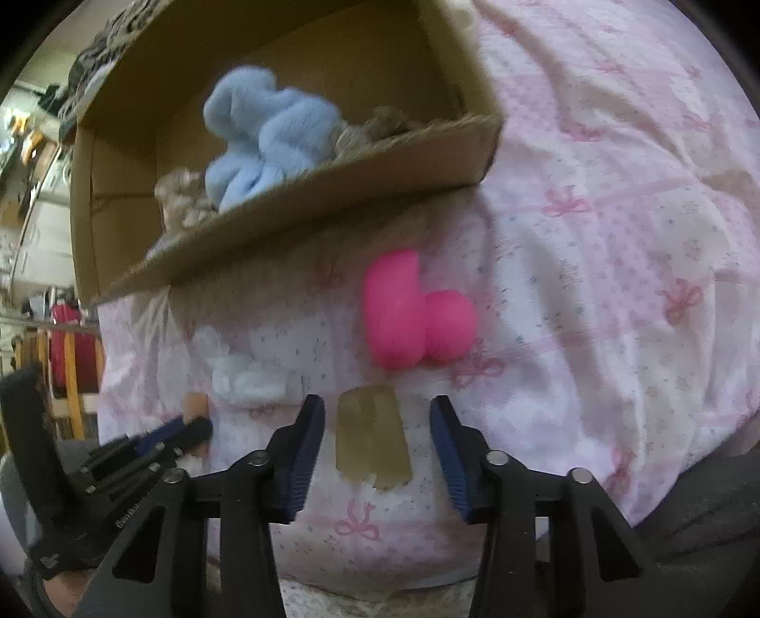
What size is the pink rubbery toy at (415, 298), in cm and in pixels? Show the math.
Physical size ≈ 4.0 cm
Edge pixels: (408, 249), (425, 355)
Size in the image = √((425 − 408)² + (355 − 249)²) = 107 px
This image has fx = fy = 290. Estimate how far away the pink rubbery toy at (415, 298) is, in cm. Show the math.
Depth = focal length × physical size / size in the image = 290 × 4.0 / 107 = 10.8 cm
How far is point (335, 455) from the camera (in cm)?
14.2
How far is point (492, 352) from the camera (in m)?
0.117
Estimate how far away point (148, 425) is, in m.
0.219
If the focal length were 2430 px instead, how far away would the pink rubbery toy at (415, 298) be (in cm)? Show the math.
Depth = focal length × physical size / size in the image = 2430 × 4.0 / 107 = 90.8 cm
